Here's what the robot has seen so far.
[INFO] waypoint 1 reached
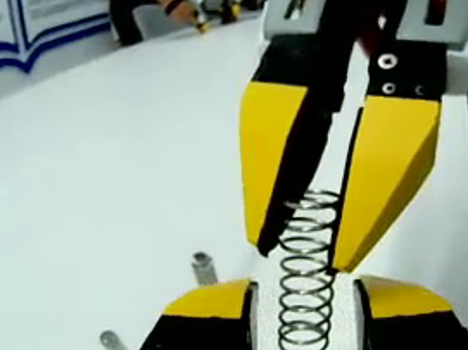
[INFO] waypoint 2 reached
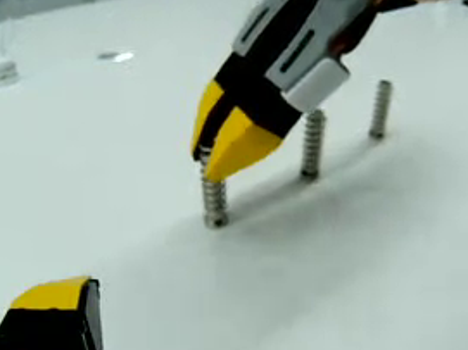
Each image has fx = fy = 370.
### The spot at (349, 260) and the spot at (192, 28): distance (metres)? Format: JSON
{"answer_m": 0.591}

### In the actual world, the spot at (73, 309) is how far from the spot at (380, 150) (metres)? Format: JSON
{"answer_m": 0.296}

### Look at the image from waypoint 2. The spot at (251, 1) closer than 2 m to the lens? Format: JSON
{"answer": true}

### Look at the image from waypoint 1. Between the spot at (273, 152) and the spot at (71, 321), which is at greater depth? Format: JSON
{"answer": "spot at (71, 321)"}

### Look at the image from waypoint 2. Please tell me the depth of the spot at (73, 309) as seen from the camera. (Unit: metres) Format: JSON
{"answer_m": 0.089}

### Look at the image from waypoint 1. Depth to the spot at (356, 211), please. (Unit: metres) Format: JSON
{"answer_m": 0.085}

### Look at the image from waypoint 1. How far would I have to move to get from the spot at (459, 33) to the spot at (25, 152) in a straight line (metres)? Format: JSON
{"answer_m": 0.673}

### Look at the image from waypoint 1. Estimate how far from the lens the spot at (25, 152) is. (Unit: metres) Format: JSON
{"answer_m": 0.589}

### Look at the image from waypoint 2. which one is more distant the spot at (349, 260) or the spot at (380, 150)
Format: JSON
{"answer": "spot at (380, 150)"}

